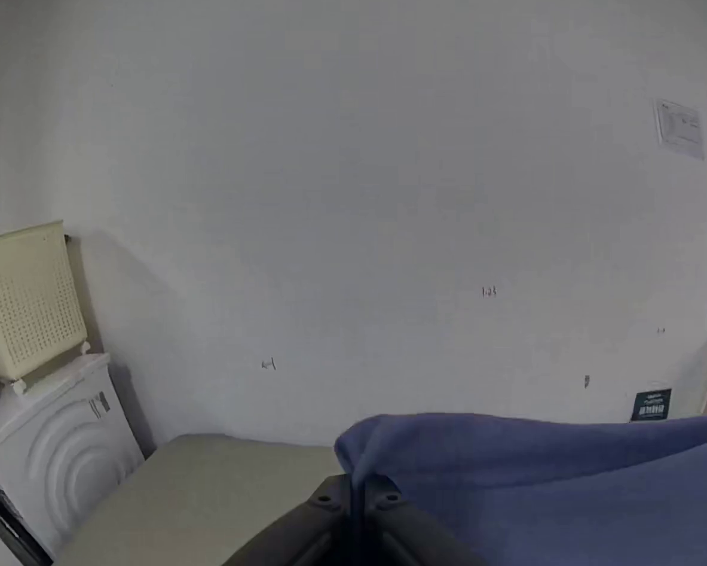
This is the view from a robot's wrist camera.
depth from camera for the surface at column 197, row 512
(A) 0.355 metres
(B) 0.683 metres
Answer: (B) 0.683 metres
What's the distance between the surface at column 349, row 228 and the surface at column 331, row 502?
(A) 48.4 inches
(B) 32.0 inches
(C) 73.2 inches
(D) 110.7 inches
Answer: (B) 32.0 inches
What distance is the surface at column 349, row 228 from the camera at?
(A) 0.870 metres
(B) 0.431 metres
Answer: (A) 0.870 metres
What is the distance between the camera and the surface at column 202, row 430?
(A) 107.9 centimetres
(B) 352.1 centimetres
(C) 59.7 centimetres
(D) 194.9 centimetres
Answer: (A) 107.9 centimetres
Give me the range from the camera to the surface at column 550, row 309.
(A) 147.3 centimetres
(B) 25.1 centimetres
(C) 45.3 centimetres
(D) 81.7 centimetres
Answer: (D) 81.7 centimetres
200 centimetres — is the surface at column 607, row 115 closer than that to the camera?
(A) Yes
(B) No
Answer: (A) Yes
